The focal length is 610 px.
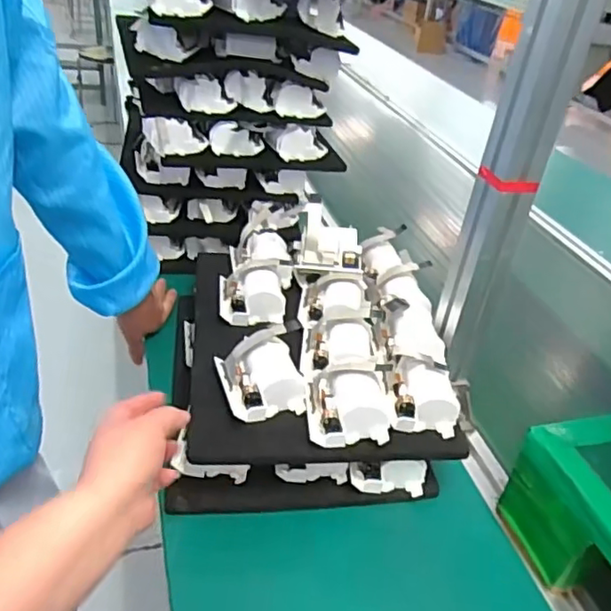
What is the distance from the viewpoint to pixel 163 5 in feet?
2.215

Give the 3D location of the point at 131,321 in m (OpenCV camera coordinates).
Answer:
(-0.203, 0.019, 0.711)

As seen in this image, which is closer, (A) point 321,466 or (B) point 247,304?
(A) point 321,466

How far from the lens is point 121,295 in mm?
651

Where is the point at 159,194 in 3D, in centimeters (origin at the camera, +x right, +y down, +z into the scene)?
(-20.1, -15.2, 83.9)

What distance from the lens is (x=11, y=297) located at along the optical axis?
0.504m

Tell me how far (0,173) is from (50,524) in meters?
0.266

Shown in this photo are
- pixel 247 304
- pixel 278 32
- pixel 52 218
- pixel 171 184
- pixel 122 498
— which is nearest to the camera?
pixel 122 498

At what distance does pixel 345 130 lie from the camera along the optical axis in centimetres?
174.1

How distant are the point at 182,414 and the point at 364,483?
0.639 ft

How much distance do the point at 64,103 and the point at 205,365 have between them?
0.276m

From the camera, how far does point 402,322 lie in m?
0.645

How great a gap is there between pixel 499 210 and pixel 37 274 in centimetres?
92.3

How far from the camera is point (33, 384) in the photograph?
0.548m

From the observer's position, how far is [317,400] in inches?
22.09

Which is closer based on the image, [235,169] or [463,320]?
[463,320]

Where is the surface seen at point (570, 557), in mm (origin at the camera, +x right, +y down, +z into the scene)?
(213, 202, 489)

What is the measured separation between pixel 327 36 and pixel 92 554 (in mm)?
636

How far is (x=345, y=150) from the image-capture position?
5.313 ft

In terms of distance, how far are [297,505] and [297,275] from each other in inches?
11.30

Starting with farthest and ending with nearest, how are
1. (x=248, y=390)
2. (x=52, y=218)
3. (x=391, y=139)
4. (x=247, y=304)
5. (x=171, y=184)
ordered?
(x=391, y=139) > (x=171, y=184) > (x=247, y=304) > (x=52, y=218) > (x=248, y=390)

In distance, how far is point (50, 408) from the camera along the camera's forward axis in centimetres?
119.8

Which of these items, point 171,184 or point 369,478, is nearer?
point 369,478
